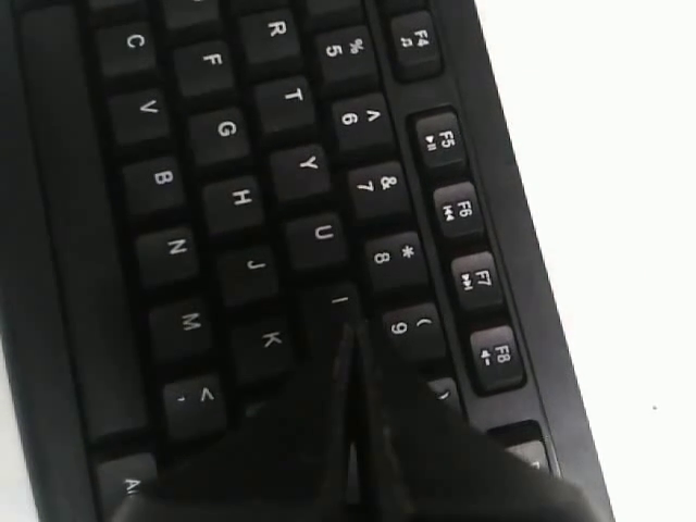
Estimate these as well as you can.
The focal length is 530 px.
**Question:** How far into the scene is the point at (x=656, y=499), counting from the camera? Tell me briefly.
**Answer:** Looking through the camera, the point at (x=656, y=499) is about 14.7 centimetres away.

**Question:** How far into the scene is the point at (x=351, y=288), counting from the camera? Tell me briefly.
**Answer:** Looking through the camera, the point at (x=351, y=288) is about 13.8 centimetres away.

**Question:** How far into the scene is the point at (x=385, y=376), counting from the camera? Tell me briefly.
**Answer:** Looking through the camera, the point at (x=385, y=376) is about 9.0 centimetres away.

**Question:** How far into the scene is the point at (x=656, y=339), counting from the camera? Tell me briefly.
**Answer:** Looking through the camera, the point at (x=656, y=339) is about 15.3 centimetres away.

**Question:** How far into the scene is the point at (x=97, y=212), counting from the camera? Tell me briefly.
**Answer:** Looking through the camera, the point at (x=97, y=212) is about 14.0 centimetres away.

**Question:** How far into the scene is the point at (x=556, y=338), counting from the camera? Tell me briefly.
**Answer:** Looking through the camera, the point at (x=556, y=338) is about 14.0 centimetres away.

